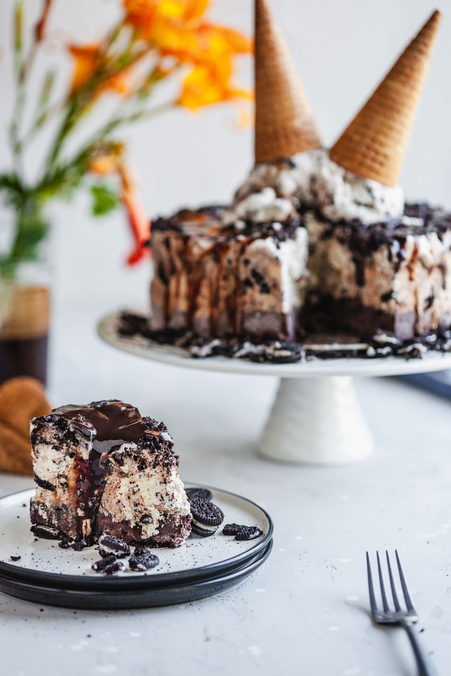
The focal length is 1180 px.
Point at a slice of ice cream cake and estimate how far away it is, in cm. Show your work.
Position in the image: (106, 478)
Edges: (30, 434), (190, 524)
Apparent size = √((190 − 30)² + (524 − 434)²) = 184 px
Actual size ≈ 10.1 cm
Distance = focal length × actual size ÷ apparent size = 1180 × 10.1 ÷ 184 = 64.8 cm
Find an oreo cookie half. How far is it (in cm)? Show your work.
Position in the image: (242, 531)
Edges: (222, 529), (262, 534)
Apparent size = √((262 − 222)² + (534 − 529)²) = 40 px
Actual size ≈ 2.2 cm
Distance = focal length × actual size ÷ apparent size = 1180 × 2.2 ÷ 40 = 64.9 cm
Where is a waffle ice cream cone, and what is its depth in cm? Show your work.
Position in the image: (389, 115)
Edges: (359, 174), (439, 12)
Apparent size = √((439 − 359)² + (174 − 12)²) = 181 px
Actual size ≈ 12.7 cm
Distance = focal length × actual size ÷ apparent size = 1180 × 12.7 ÷ 181 = 82.8 cm
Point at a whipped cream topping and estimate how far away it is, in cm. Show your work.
Position in the image: (318, 190)
Edges: (244, 183), (403, 199)
Apparent size = √((403 − 244)² + (199 − 183)²) = 160 px
Actual size ≈ 11.6 cm
Distance = focal length × actual size ÷ apparent size = 1180 × 11.6 ÷ 160 = 85.5 cm
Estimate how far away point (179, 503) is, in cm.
65.2
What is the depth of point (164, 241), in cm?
85.3
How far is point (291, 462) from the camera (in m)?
0.836
